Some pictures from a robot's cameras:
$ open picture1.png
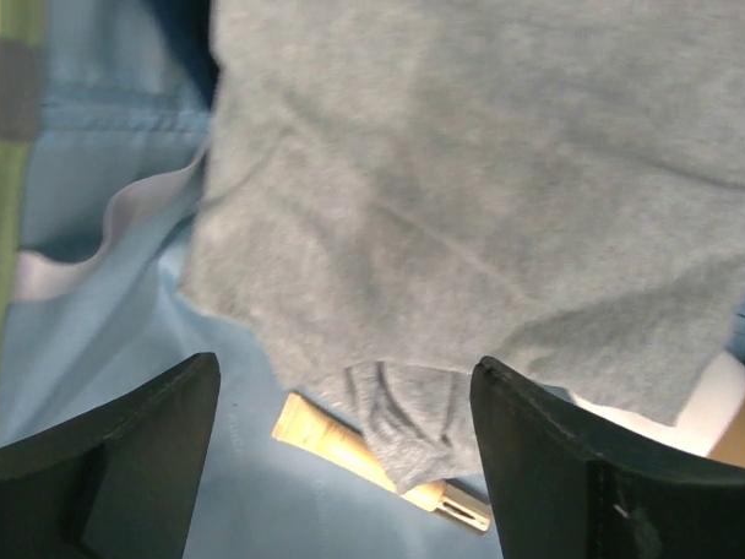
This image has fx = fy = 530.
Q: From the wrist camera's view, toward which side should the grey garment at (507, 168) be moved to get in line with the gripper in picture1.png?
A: left
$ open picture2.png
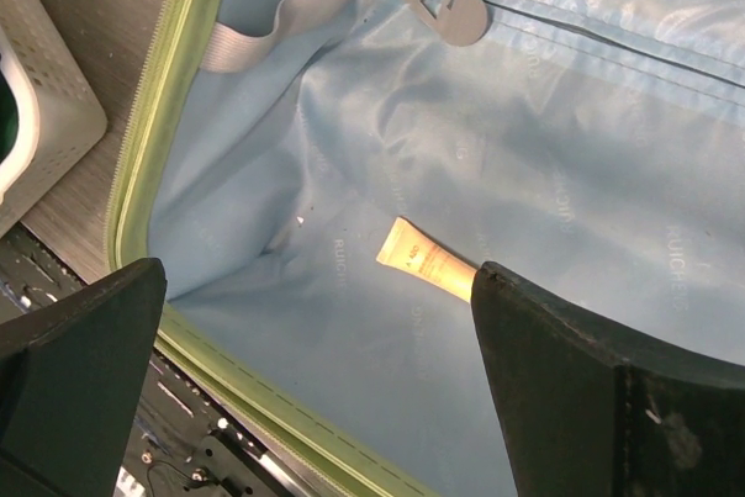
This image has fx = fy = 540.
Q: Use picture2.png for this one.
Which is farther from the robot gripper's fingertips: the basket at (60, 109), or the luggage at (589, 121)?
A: the basket
